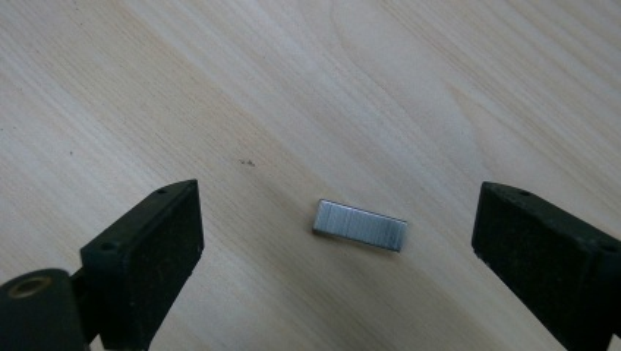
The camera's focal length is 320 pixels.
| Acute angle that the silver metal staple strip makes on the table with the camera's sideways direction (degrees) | 15° |
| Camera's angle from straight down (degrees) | 6° |
